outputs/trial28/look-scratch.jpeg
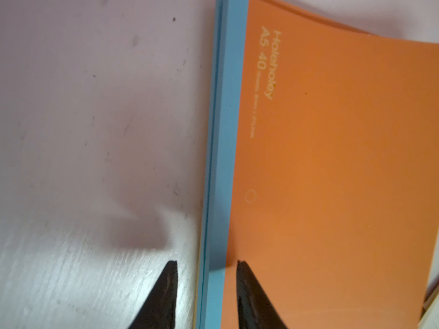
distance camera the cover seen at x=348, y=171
0.120 meters

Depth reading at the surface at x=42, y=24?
0.069 meters

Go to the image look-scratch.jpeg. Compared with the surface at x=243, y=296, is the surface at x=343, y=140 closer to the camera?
no

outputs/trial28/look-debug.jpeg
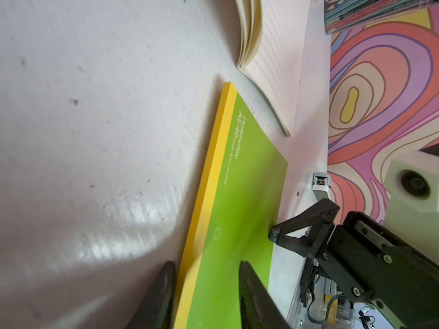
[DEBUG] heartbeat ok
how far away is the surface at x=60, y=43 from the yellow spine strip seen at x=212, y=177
0.080 meters

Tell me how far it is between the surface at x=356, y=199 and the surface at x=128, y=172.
0.764 meters

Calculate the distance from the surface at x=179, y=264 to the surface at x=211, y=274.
0.025 meters

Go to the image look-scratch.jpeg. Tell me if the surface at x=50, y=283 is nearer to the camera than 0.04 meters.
no

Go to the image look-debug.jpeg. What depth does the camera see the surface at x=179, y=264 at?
0.102 meters

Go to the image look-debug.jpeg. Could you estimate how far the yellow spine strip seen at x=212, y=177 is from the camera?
0.109 meters

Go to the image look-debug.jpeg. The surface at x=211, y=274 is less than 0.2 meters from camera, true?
yes

